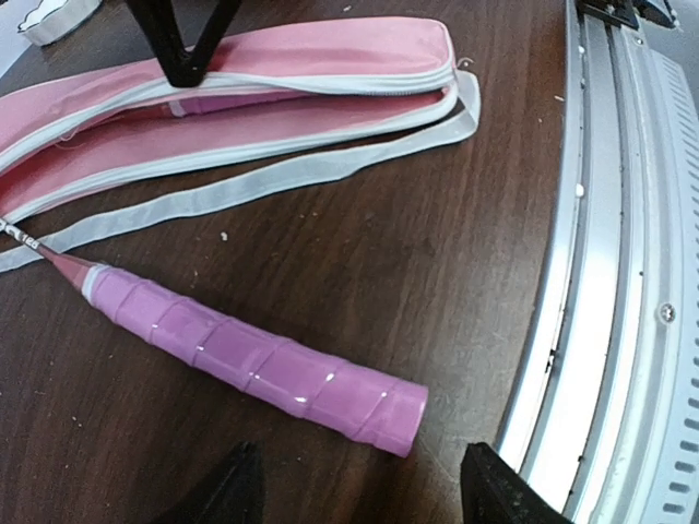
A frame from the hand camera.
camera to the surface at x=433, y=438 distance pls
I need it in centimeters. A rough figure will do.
approx. 14 cm
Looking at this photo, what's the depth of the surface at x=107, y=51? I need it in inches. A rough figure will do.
approx. 11 in
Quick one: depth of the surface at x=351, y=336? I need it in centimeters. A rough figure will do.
approx. 16 cm
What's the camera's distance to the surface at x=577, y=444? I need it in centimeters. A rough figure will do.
approx. 13 cm
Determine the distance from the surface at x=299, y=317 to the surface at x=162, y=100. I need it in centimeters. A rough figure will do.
approx. 14 cm
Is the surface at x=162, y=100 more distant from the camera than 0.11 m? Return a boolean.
true
